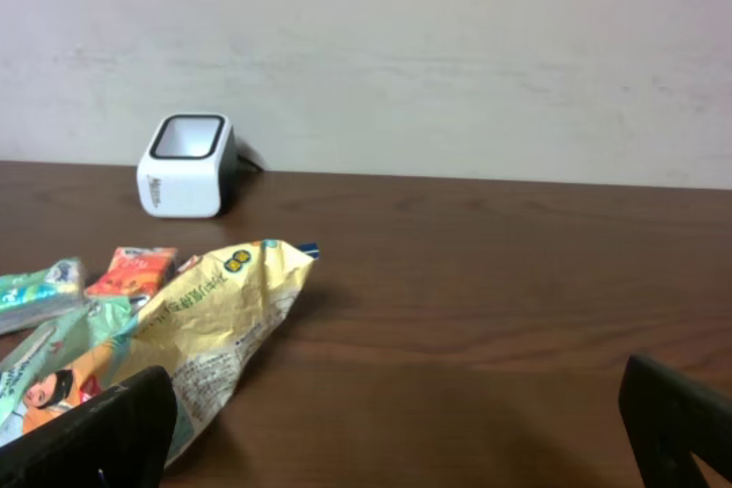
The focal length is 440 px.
Looking down the gripper's axis, how far ahead of the tips is the green packet at (x=73, y=332)?

0.157 metres

L/R offset to the green packet at (x=73, y=332) from the tips?

left 0.203 metres

